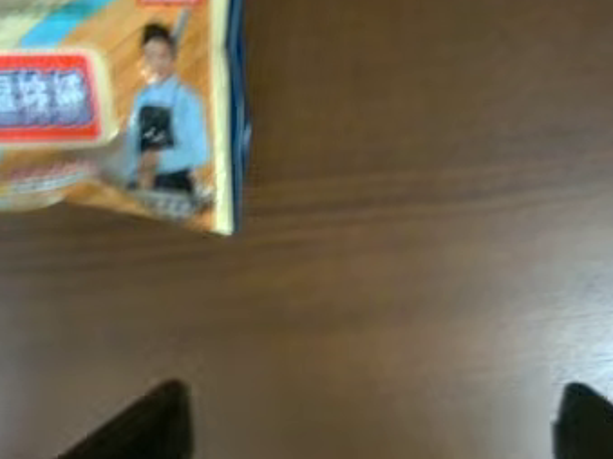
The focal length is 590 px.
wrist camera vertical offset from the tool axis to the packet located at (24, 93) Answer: 3mm up
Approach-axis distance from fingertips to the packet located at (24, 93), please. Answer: about 196mm
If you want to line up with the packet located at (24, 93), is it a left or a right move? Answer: left
